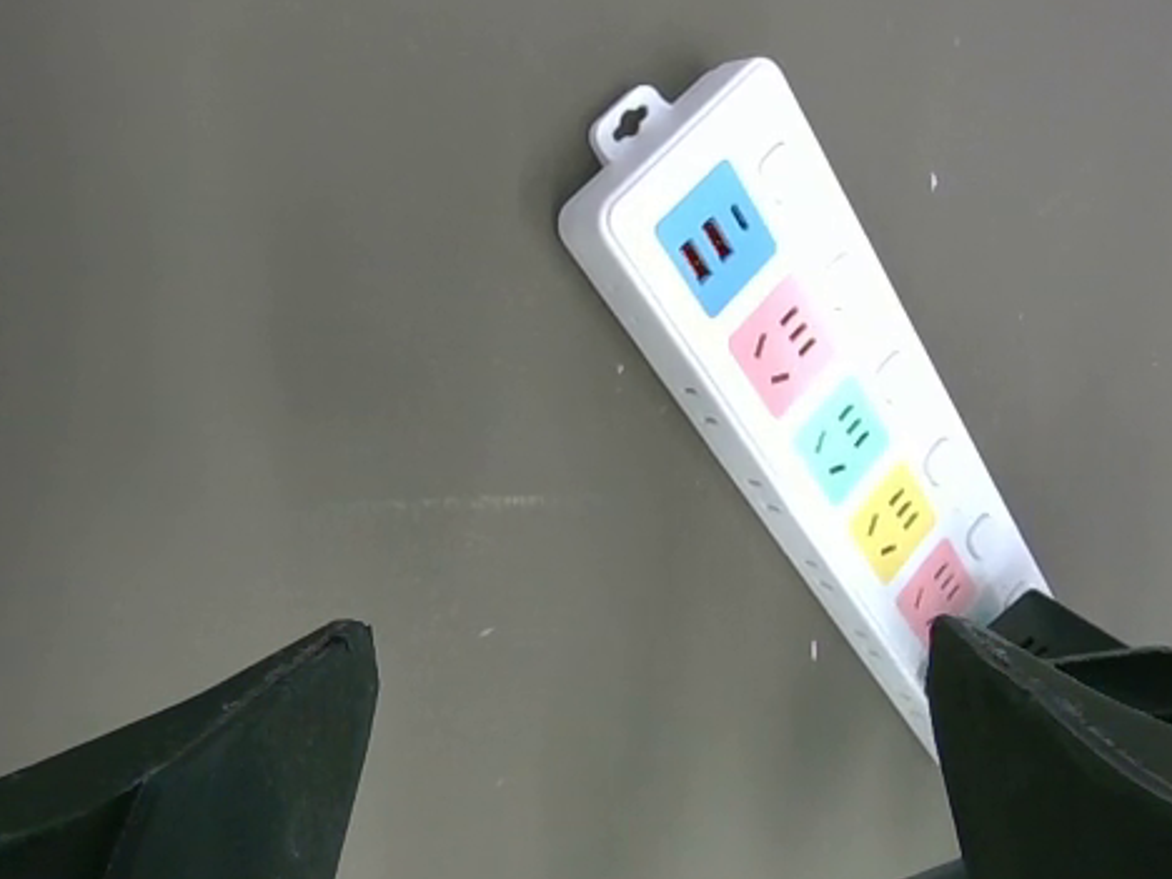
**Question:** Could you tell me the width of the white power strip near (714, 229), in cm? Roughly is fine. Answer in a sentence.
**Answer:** From the image, the width of the white power strip near (714, 229) is estimated at 8 cm.

